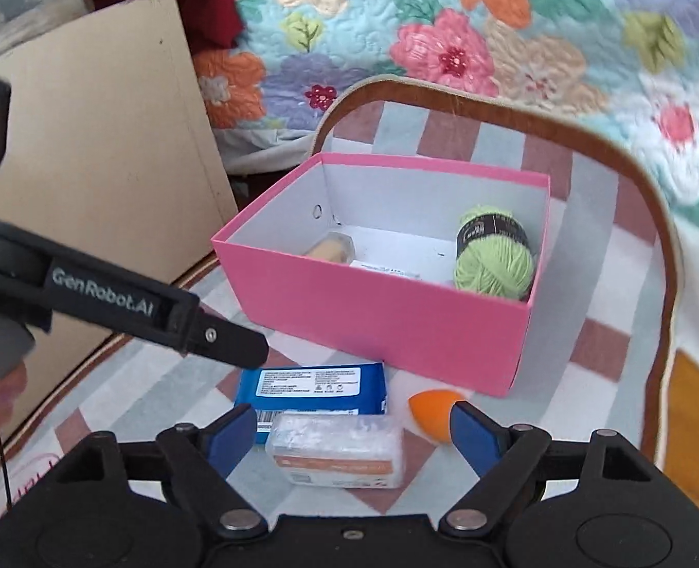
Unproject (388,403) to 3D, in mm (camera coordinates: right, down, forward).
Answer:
(33, 99, 308)

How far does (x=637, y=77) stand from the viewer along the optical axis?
0.807ft

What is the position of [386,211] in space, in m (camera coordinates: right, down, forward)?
(0.047, -0.093, 0.482)

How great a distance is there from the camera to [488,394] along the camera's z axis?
298mm

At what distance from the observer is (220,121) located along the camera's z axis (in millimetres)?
550

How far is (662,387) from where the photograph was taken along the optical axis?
262 mm

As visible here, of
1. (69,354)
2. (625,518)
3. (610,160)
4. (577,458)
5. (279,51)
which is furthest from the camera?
(279,51)

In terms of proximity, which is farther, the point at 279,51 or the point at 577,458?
the point at 279,51

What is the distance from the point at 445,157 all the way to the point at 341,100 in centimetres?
17.2

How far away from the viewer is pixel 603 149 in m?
0.310

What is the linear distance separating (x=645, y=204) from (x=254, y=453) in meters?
0.433

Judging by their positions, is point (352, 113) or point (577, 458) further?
point (352, 113)

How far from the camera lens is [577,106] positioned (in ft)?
1.083

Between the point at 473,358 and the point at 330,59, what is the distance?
41.1 centimetres

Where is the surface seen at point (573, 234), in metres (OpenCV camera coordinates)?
(0.258, -0.063, 0.388)

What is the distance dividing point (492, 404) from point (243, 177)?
540 millimetres

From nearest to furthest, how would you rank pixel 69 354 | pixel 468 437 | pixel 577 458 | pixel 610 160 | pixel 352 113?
pixel 577 458 → pixel 468 437 → pixel 610 160 → pixel 69 354 → pixel 352 113

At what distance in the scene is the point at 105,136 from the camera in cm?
35.7

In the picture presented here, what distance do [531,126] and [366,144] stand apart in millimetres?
222

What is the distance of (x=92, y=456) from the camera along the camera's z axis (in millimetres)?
68

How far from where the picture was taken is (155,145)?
1.365 feet

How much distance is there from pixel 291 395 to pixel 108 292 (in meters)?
0.231

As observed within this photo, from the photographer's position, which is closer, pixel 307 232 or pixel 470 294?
pixel 470 294
